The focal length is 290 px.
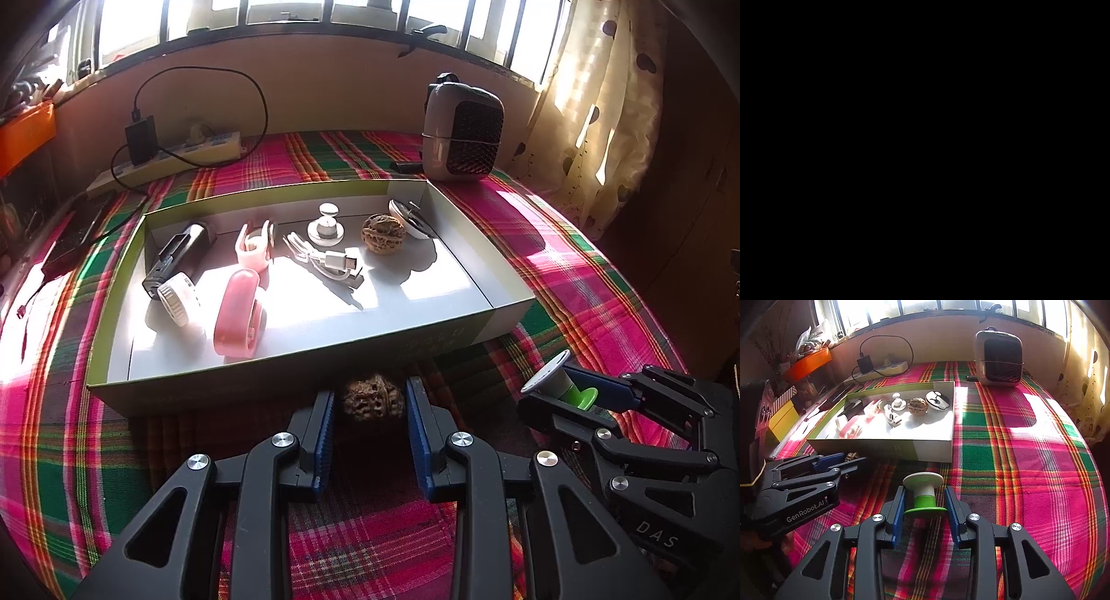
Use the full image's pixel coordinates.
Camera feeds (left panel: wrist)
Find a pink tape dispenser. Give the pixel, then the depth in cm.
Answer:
(238, 314), 12.9 cm

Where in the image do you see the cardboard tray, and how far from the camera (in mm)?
(296,374), 117 mm

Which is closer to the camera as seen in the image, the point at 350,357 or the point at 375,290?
the point at 350,357

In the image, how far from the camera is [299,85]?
36.1cm

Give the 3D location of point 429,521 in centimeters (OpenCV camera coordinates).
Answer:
(2.6, 9.2, 9.9)

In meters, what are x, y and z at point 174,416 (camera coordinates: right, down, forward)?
(-0.098, 0.052, 0.111)

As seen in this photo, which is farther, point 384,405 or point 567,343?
point 567,343

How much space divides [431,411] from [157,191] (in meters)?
0.382

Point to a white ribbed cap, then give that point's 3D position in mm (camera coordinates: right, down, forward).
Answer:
(175, 298), at (-104, -8, 126)

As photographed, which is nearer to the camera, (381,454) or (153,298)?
(381,454)

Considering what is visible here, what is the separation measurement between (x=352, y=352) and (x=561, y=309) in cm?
18.8

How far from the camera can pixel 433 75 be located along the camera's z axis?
402 mm

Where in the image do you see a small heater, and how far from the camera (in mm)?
[463,134], 272 mm

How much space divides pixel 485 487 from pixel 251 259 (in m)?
0.172

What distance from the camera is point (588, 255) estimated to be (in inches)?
11.06

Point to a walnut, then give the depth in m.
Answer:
(372,402), 0.106 m

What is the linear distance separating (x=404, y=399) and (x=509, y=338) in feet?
0.332

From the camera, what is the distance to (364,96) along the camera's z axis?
41.2 centimetres

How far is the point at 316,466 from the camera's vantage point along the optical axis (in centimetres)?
7.2

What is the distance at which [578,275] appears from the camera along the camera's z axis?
0.799ft

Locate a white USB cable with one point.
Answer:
(323, 261)

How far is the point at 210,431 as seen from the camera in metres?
0.112

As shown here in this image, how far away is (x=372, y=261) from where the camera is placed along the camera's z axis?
0.200 metres
